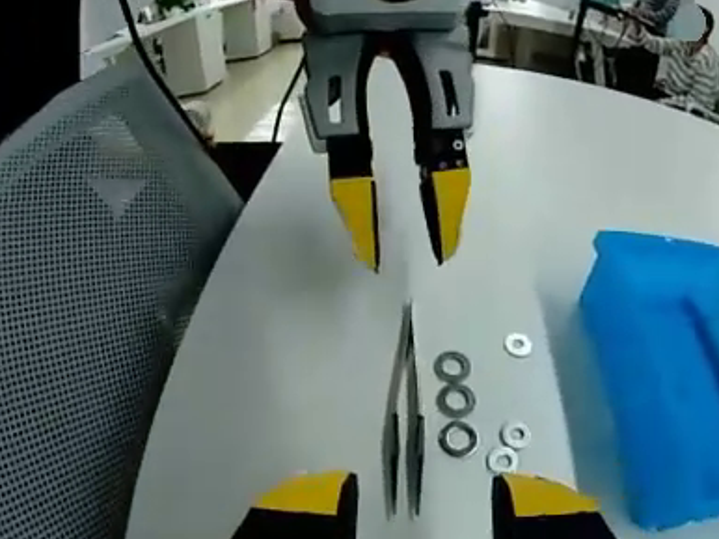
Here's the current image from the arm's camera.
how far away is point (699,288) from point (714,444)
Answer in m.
That's roughly 0.119 metres.
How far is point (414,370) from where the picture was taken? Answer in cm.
20.0 centimetres from the camera.
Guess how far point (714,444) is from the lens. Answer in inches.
Looks like 5.4 inches.
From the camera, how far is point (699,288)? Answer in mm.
That's 203 millimetres.
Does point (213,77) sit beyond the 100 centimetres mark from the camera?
Yes
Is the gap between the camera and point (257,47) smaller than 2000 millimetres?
No
